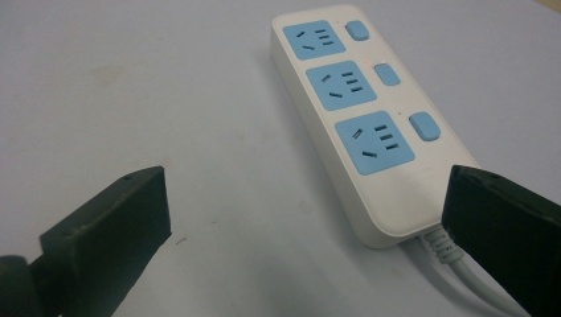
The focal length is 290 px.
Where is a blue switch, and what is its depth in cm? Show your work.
Position in the image: (425, 126)
Edge pixels: (417, 113), (434, 139)
Size in pixels = √((434 − 417)² + (139 − 113)²) = 31 px
Actual size ≈ 1.8 cm
Depth = focal length × actual size / size in pixels = 290 × 1.8 / 31 = 16.8 cm
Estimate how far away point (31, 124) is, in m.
0.18
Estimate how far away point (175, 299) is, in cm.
13.9
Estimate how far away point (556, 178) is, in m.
0.18
